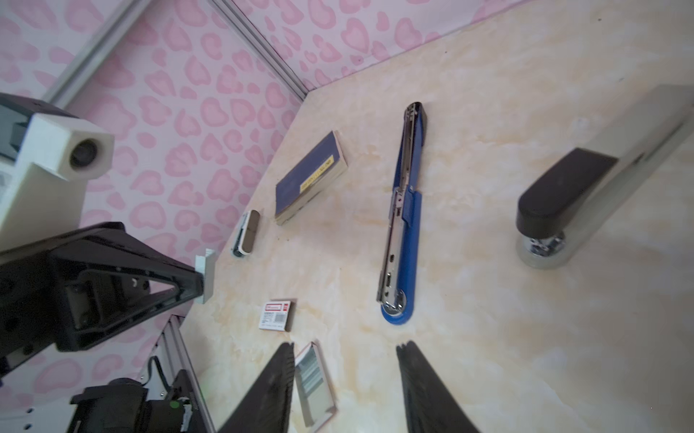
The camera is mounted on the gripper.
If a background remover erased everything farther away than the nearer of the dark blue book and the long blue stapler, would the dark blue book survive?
No.
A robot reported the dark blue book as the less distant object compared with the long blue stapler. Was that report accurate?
No.
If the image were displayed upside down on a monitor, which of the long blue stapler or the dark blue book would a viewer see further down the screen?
The dark blue book.
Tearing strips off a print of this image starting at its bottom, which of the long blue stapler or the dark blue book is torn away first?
The long blue stapler.
